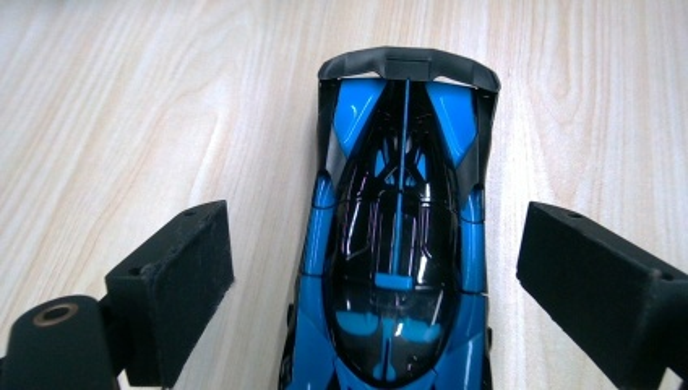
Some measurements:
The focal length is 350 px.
What's the camera's distance to the spot at (305, 101)? In cm, please.
Answer:
It's 16.8 cm away.
Find the depth of the spot at (447, 155). In cm, please.
Answer:
Maybe 12.0 cm.
Distance from the spot at (305, 101) to the spot at (447, 155)? In cm, please.
Answer:
Looks like 7.8 cm.
Tell me the distance from the viewpoint to the spot at (137, 202). In cm, please.
Answer:
About 15.6 cm from the camera.
How far is the spot at (145, 346) from where the picture was taken? In cm, please.
Answer:
The spot at (145, 346) sits about 6.3 cm away.
Estimate depth: the spot at (430, 301). In cm, please.
Answer:
Around 10.7 cm.
